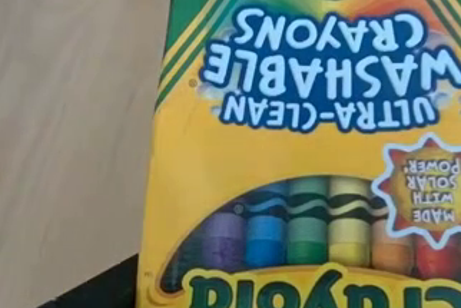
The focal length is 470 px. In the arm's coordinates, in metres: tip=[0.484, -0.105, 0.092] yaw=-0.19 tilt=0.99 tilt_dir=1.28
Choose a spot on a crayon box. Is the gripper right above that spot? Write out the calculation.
Crayon box: at (330, 135)
Going straight down, the gripper lands at: (315, 259)
Error right in the picture ≈ -0.006 m (measured parallel to the ground, though from here the point appears right of the landing spot)
Error up in the picture ≈ 0.008 m
Picture right, in the arm's axes = (cos(yaw), sin(yaw)) = (cos(-0.19), sin(-0.19)) = (0.982, -0.189)
Picture up, in the arm's axes = (-sin(yaw), cos(yaw)) = (0.189, 0.982)
Move = error right · picture right + error up · picture up = -0.006 · (0.982, -0.189) + 0.008 · (0.189, 0.982) = (-0.004, 0.009) m
New position = tip + move = (0.484, -0.105) + (-0.004, 0.009) = (0.480, -0.096) m
Length of the move = √((-0.004)² + 0.009²) = 0.010 m
Lined up (within 0.02 m)? 0.010 < 0.02, so yes
